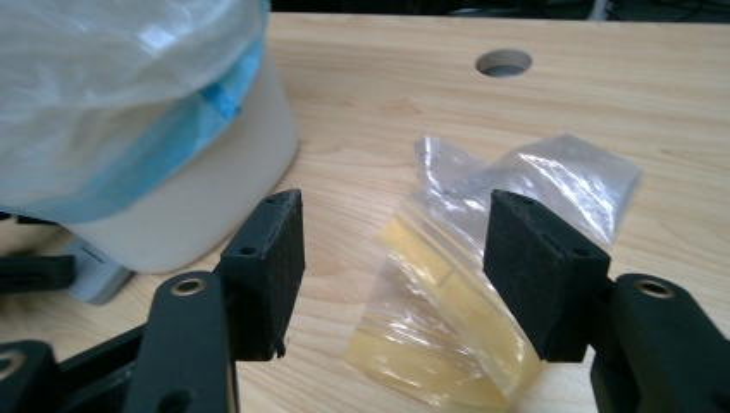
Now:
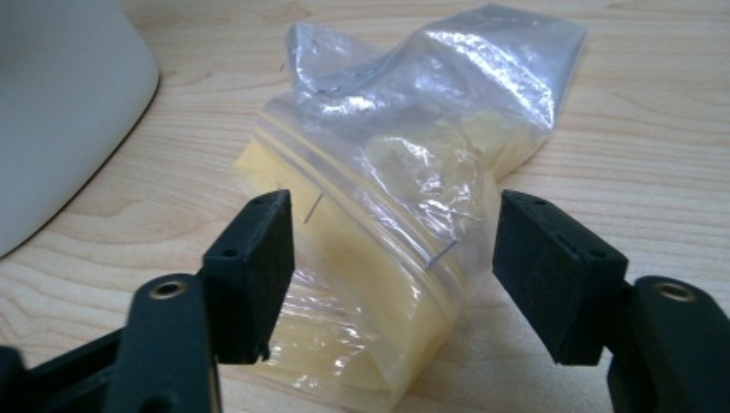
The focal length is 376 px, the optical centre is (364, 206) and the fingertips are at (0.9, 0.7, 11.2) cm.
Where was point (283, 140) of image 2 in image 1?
[419, 223]
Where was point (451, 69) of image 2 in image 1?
[538, 187]
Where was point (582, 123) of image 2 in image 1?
[633, 241]
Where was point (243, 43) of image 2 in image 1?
[365, 127]
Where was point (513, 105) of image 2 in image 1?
[583, 222]
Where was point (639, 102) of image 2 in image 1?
[678, 233]
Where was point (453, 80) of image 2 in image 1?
[539, 195]
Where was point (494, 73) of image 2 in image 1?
[569, 194]
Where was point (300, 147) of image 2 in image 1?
[434, 232]
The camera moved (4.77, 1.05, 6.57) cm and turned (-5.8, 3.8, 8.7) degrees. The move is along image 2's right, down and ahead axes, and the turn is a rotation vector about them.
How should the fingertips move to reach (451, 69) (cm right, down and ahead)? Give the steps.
Match in image 1: (538, 187)
Lens distortion: small
Corrected for the turn = (538, 187) rotated by (5.8, -3.8, -8.7) degrees = (503, 126)
Parallax in y = 126 - 69 = 57 px
Pixels from centre = 126 - 206 = -80 px
Depth = (focal length * move down - pixels from centre * move ahead) / parallax = (376 * 1.05 - (-80) * 6.57) / 57 = (394.8 - (-525.6)) / 57 = 920.4 / 57 = 16.1 cm
Right of the camera = (x - centre x) * depth / focal length = (451 - 364) * 16.1 / 376 = 3.7 cm
Down from the camera = (y - centre y) * depth / focal length = (69 - 206) * 16.1 / 376 = -5.9 cm
From the fingertips = (right, down, depth) - fingertips = (3.7, -5.9, 16.1) - (0.9, 0.7, 11.2) = (2.8, -6.6, 4.9) cm
Between the fingers? no
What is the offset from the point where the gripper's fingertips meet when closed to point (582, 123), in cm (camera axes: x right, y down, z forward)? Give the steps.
Match in image 1: (633, 241)
Lens distortion: small
Corrected for the turn = (633, 241) rotated by (5.8, -3.8, -8.7) degrees = (597, 165)
Parallax in y = 165 - 123 = 42 px
Pixels from centre = 165 - 206 = -41 px
Depth = (focal length * move down - pixels from centre * move ahead) / parallax = (376 * 1.05 - (-41) * 6.57) / 42 = (394.8 - (-269.37)) / 42 = 664.17 / 42 = 15.8 cm
Right of the camera = (x - centre x) * depth / focal length = (582 - 364) * 15.8 / 376 = 9.2 cm
Down from the camera = (y - centre y) * depth / focal length = (123 - 206) * 15.8 / 376 = -3.5 cm
From the fingertips = (right, down, depth) - fingertips = (9.2, -3.5, 15.8) - (0.9, 0.7, 11.2) = (8.3, -4.2, 4.6) cm
Between the fingers? no
